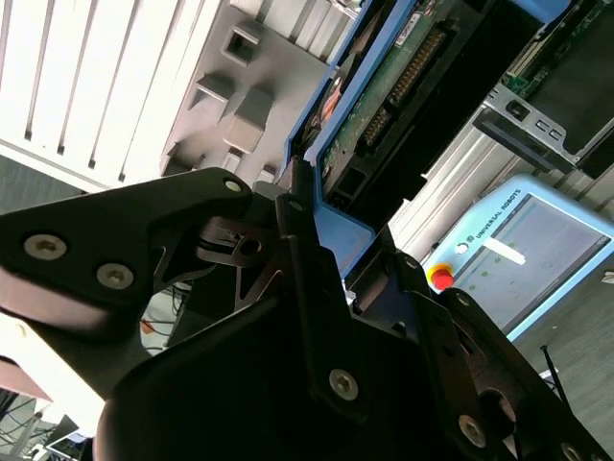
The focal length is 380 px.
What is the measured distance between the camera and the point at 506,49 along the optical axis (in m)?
0.108

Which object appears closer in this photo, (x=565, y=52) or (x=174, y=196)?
(x=174, y=196)

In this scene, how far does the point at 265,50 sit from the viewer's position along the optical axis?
1.368 ft

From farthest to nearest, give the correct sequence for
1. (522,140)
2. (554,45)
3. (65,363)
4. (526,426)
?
(554,45)
(522,140)
(526,426)
(65,363)

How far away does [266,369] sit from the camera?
0.071 m

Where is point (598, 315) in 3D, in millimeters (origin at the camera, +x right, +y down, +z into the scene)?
(1350, 406, 1736)

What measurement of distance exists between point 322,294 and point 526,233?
1.699ft

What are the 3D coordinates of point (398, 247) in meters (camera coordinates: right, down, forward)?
(0.137, 0.029, 0.560)

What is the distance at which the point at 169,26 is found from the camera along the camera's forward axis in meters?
0.410

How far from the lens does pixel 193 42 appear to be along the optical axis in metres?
0.418

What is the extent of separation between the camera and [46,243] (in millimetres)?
70

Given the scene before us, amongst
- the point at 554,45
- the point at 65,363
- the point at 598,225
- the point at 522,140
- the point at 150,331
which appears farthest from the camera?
the point at 150,331

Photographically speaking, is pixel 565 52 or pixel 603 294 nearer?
pixel 565 52

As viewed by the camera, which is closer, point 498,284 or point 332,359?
point 332,359

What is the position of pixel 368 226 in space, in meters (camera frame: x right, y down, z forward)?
(0.023, 0.000, 0.139)

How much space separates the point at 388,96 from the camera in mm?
122

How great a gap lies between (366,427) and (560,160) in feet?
1.124

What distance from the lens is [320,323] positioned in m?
0.077

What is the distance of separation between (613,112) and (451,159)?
197 mm

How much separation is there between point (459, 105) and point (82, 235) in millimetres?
108

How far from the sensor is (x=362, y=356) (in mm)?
75

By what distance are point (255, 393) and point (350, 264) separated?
0.078 m

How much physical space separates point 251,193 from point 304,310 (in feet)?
0.160
